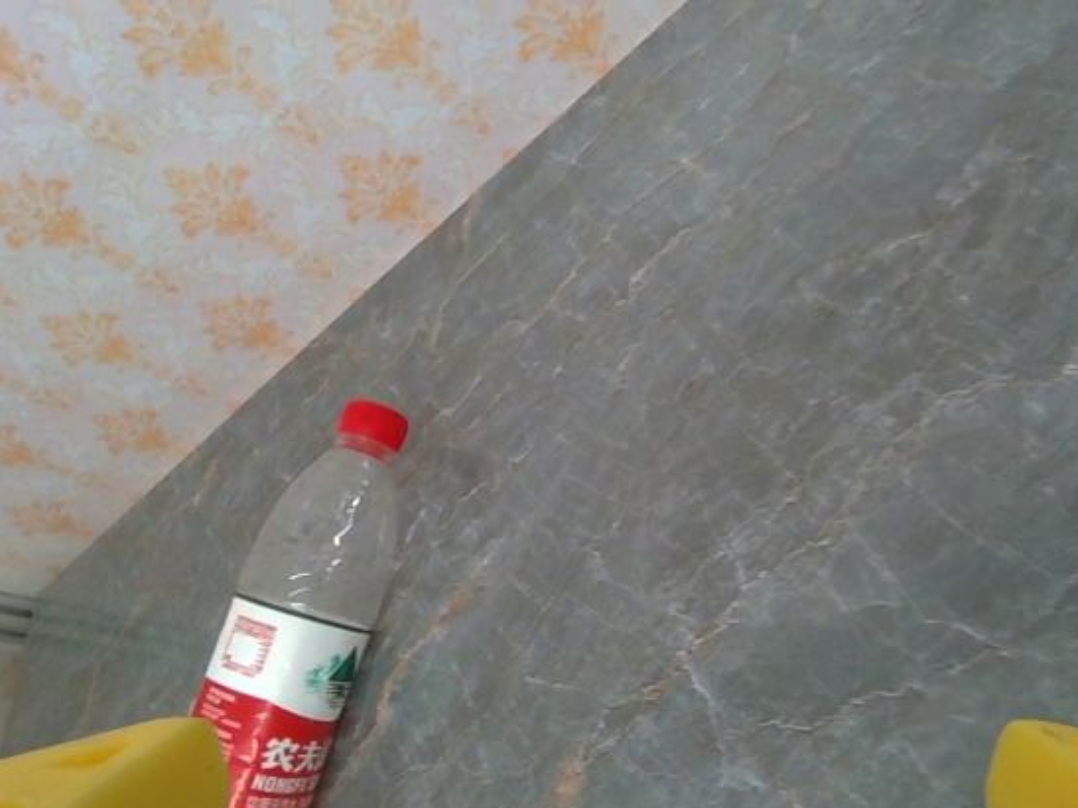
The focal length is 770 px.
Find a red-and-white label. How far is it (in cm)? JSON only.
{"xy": [284, 665], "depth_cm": 31.5}
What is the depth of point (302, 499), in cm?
34.5
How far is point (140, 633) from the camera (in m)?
0.519
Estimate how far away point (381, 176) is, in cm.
44.9
